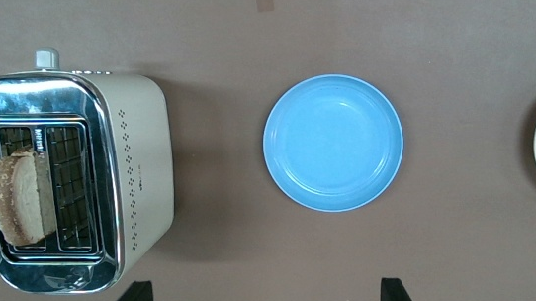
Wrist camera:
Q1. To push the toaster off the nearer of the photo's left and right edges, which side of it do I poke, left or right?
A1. Right.

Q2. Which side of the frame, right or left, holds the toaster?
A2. Left.

